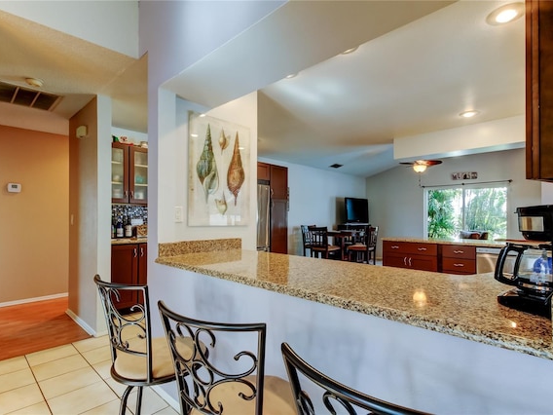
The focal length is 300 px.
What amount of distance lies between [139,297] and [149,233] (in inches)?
76.4

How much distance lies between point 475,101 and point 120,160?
14.1 feet

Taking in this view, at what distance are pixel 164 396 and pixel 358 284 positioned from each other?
1.69m

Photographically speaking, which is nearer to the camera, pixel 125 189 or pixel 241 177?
pixel 241 177

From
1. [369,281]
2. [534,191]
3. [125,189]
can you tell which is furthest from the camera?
[534,191]

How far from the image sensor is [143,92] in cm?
299

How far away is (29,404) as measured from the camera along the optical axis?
6.56 ft

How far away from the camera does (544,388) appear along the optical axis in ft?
2.18

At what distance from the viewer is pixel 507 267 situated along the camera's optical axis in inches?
40.2

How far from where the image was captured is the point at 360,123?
13.4 ft

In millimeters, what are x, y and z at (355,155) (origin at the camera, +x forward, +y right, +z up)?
(6280, 1690, 1102)

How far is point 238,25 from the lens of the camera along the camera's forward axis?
143cm

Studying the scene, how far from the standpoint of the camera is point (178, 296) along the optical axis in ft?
6.21

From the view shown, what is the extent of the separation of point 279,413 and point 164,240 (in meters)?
1.40

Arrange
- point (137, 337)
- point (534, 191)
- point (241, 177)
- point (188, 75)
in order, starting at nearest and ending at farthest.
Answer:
point (137, 337) → point (188, 75) → point (241, 177) → point (534, 191)

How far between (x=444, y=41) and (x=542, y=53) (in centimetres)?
181

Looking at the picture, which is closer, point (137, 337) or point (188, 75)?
point (137, 337)

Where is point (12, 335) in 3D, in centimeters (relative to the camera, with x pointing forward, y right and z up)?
(312, -264, -128)

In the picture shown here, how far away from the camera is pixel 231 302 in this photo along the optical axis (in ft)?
5.12

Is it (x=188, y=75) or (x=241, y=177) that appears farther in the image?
(x=241, y=177)

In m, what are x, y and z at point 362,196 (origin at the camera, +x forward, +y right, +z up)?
(8.84, 2.58, 0.33)

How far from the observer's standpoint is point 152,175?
2086 millimetres

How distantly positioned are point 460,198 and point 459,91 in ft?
16.2
